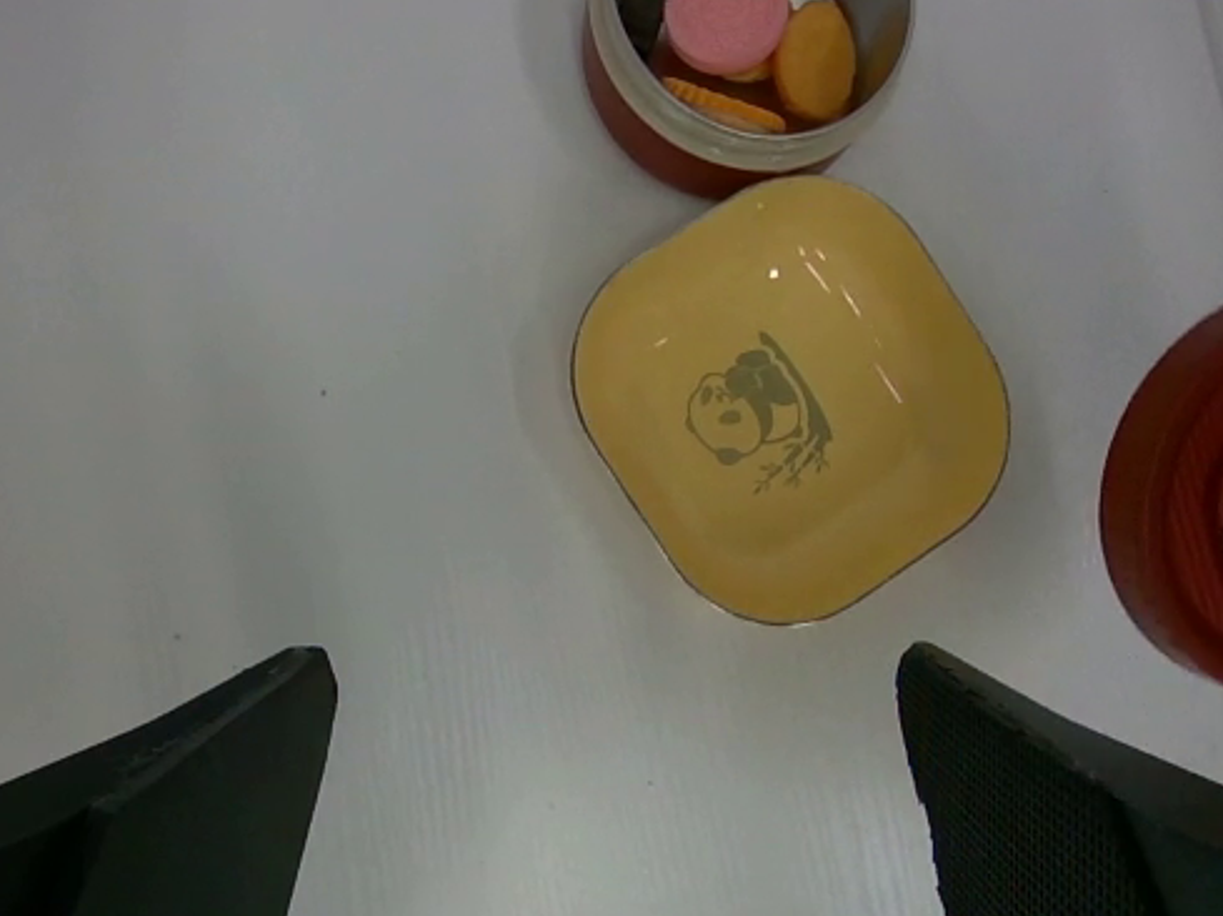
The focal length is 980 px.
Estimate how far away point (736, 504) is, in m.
0.371
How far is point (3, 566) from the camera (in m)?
0.341
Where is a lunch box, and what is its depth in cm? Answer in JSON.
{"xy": [881, 6], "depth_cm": 35.6}
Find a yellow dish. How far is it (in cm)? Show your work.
Position in the image: (889, 466)
Endpoints: (681, 231), (905, 566)
Apparent size = √((905 − 681)² + (566 − 231)²) = 403 px
True size ≈ 14.3 cm
Distance from the camera = focal length × true size / apparent size = 980 × 14.3 / 403 = 34.8 cm
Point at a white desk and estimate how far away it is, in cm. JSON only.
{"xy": [161, 316], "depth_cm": 35.4}
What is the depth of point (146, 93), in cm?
35.8
